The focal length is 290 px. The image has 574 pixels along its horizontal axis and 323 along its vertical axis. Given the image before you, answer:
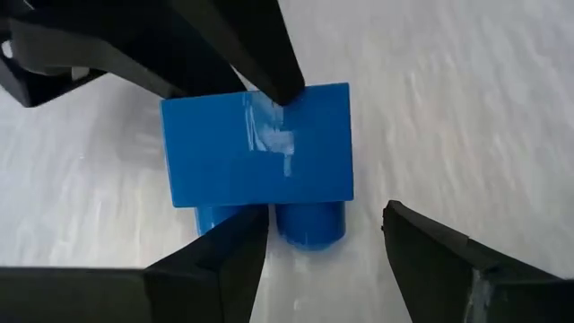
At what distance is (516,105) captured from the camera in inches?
5.60

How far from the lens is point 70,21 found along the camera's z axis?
9.1 centimetres

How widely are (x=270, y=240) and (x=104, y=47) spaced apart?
0.097m

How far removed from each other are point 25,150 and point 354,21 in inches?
8.24

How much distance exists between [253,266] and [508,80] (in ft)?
0.515

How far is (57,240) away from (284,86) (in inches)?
5.70

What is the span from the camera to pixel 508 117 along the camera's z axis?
0.140m

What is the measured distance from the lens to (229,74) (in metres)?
0.108

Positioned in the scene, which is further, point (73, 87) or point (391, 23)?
point (391, 23)

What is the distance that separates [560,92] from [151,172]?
0.691 feet

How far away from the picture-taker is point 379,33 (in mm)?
169

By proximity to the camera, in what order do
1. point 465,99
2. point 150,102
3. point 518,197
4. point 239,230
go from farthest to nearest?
1. point 150,102
2. point 465,99
3. point 518,197
4. point 239,230

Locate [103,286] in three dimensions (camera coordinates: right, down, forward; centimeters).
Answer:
(-2.3, 1.5, 3.5)

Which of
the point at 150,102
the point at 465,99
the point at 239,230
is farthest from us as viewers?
the point at 150,102

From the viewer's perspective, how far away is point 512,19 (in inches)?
6.38

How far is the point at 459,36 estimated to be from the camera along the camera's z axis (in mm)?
162

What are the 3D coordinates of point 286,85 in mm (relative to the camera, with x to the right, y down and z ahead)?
(-1, -22, 81)

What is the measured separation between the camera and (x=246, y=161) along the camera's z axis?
0.305 feet

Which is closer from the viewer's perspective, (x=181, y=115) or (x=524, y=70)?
(x=181, y=115)

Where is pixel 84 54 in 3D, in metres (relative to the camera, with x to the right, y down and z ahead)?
(-0.068, -0.037, 0.096)

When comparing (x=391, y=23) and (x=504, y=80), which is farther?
(x=391, y=23)

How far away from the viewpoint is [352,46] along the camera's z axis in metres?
0.168

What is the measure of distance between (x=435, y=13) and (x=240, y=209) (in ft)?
0.535
